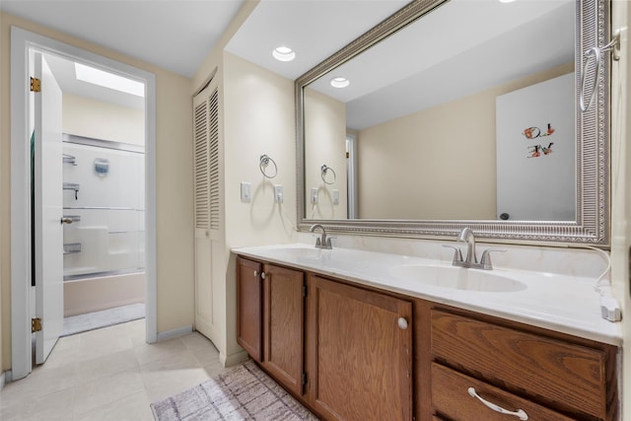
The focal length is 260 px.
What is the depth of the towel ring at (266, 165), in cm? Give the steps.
Edges: (267, 154), (267, 179)
Actual span ≈ 18.8 cm
Apparent span = 179 − 154 = 25 px
Depth = focal length × actual span / apparent span = 260 × 18.8 / 25 = 195.5 cm
